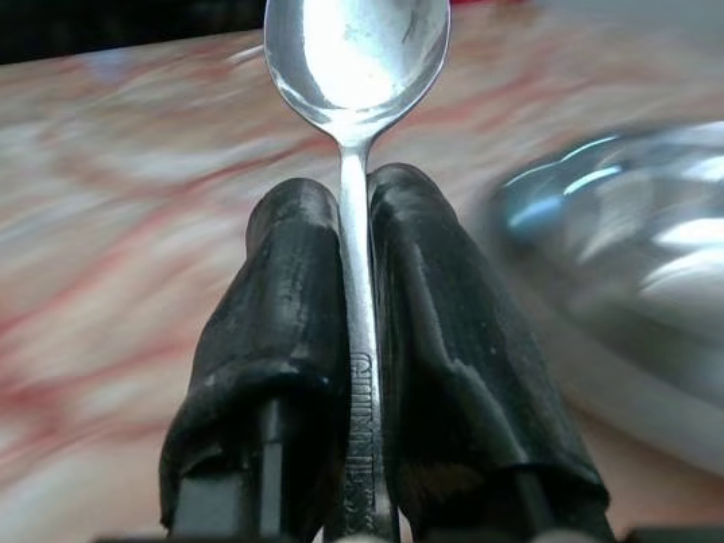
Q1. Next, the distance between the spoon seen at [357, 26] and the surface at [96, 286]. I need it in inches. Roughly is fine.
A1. 8 in

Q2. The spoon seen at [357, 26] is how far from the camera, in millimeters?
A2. 122 mm

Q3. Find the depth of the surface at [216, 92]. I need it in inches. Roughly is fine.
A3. 24 in

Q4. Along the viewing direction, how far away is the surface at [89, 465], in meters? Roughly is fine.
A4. 0.18 m

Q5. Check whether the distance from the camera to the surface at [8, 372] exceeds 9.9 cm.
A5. Yes

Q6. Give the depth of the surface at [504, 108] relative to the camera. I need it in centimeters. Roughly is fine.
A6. 50 cm

